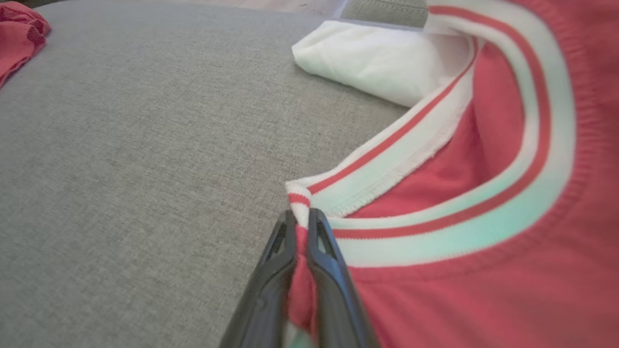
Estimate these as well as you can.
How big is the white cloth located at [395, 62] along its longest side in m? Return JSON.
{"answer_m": 0.092}
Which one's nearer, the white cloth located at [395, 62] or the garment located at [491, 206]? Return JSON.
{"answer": "garment"}
